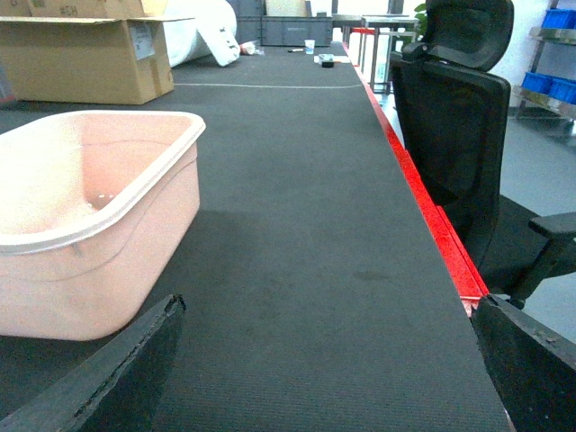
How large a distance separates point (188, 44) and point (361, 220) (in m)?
1.588

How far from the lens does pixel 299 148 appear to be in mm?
835

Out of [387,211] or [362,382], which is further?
[387,211]

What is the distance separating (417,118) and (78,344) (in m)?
0.974

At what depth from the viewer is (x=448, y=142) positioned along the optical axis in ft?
3.023

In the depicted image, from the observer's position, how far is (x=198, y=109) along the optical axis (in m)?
1.119

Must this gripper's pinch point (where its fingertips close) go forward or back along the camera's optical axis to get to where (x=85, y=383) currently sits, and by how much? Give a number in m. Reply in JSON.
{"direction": "back", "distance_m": 0.032}

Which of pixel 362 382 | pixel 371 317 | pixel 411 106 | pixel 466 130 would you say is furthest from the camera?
pixel 411 106

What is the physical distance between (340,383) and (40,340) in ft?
0.964

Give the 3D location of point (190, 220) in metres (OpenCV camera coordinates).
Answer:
(-0.149, -0.007, 0.516)

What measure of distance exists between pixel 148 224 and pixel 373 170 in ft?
1.610

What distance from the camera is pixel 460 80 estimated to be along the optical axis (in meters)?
0.780

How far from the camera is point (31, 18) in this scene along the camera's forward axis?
3.364 feet

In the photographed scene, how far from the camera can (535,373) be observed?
76 millimetres

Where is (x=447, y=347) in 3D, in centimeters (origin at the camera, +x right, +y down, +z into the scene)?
(14.9, 12.0, 35.0)

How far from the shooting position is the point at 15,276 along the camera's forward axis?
280 millimetres

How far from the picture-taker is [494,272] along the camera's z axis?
1058 millimetres

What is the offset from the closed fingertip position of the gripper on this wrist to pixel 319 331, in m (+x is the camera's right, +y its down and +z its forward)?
(0.017, 0.086, 0.266)

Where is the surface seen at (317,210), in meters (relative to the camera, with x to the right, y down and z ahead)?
(0.037, -0.024, 0.586)

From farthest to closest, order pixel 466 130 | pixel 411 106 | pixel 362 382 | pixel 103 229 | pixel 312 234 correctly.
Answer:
pixel 411 106
pixel 466 130
pixel 312 234
pixel 362 382
pixel 103 229

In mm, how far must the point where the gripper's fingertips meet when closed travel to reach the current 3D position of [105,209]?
236

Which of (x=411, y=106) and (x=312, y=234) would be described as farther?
(x=411, y=106)

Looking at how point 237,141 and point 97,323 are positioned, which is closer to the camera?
point 97,323

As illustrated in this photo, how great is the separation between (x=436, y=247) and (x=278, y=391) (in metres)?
0.301

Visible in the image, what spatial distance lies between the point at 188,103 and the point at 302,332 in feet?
3.386

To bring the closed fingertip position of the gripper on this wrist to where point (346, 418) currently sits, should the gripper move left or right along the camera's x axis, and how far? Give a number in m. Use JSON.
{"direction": "right", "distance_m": 0.034}

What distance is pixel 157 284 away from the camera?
16.75 inches
